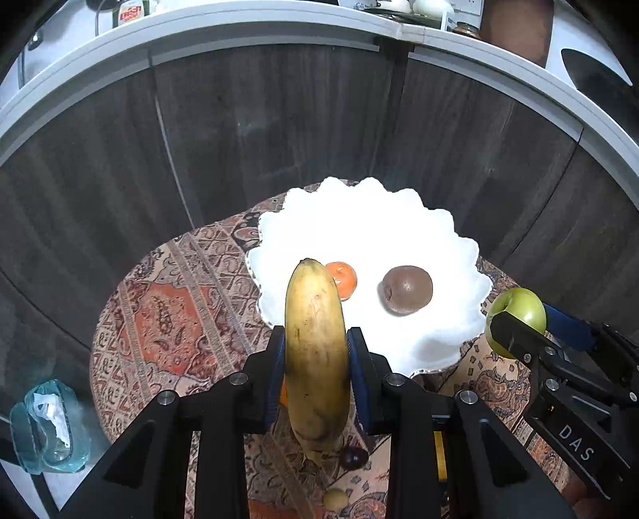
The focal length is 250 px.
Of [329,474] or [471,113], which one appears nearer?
[329,474]

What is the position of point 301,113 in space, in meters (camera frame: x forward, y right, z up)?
(0.365, -0.026, 0.274)

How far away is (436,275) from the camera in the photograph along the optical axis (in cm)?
31.1

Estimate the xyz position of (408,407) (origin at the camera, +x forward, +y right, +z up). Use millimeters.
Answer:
(64, 29, -42)

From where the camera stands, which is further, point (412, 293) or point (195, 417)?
point (412, 293)

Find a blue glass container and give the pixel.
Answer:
(48,427)

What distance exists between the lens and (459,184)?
1.290 ft

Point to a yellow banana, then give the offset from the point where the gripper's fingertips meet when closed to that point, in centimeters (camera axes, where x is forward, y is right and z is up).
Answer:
(314, 339), offset (-2.9, -0.1, 0.6)

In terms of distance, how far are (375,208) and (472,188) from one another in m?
0.215

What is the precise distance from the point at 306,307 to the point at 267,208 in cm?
32.1

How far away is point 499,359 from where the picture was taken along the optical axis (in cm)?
24.4

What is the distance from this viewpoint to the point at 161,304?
10.70 inches

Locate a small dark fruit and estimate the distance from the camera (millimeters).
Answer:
(353, 457), 173 millimeters

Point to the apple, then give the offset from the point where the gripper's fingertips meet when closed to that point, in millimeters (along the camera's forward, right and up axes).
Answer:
(517,315), offset (-21, 122, 8)

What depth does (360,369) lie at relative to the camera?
3.44 inches

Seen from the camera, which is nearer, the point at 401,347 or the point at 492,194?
the point at 401,347

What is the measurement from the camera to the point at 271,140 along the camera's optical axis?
14.74 inches

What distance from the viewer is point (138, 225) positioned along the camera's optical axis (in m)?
0.324

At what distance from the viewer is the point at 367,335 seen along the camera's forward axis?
266 mm

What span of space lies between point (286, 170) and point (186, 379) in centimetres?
39.0

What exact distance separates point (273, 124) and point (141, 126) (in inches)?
8.45

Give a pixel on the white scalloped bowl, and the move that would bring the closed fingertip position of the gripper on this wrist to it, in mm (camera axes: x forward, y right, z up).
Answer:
(439,247), offset (184, 174, 67)
